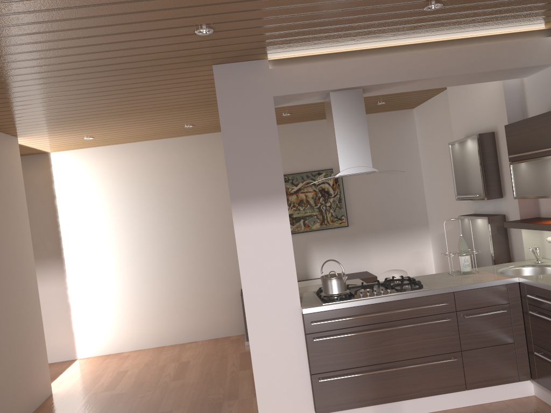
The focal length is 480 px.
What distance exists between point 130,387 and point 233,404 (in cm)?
135

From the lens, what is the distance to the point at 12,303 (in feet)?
14.5

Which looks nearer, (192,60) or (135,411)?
(192,60)

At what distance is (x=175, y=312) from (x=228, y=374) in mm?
1671

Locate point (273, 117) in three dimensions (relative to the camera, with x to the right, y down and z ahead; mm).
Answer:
(-14, -638, 3421)

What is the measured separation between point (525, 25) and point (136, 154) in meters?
4.62

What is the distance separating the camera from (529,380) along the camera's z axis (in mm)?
3541

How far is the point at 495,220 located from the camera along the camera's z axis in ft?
14.0

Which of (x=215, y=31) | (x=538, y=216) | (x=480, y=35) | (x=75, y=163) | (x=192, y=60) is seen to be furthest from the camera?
(x=75, y=163)

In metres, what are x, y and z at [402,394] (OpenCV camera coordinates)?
(0.90, 1.34, 3.40)

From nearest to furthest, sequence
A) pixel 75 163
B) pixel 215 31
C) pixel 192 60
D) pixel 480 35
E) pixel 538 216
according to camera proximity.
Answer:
pixel 215 31, pixel 192 60, pixel 480 35, pixel 538 216, pixel 75 163

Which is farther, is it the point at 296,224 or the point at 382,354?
the point at 296,224

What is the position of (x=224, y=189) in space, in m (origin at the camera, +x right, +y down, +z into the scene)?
(-0.67, -0.23, 6.32)

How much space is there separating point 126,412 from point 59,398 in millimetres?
1017

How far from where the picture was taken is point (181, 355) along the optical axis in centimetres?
576

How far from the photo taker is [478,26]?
3.30 meters

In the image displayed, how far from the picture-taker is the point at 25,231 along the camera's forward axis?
4.86 metres

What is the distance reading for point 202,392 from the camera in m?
4.48

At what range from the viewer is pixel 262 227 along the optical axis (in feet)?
11.2

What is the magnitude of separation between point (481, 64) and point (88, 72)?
2793 millimetres

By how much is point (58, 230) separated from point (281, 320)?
4.00 metres

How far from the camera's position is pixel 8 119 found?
4176 mm

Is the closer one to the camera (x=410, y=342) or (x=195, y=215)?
(x=410, y=342)
